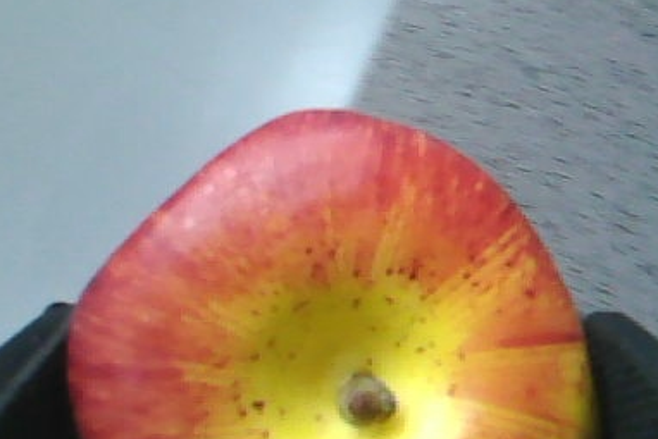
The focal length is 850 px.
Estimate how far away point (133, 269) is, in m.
0.10
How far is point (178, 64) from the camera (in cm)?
140.7
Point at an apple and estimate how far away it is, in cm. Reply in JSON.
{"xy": [331, 386], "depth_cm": 10.2}
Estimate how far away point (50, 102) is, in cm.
136.0
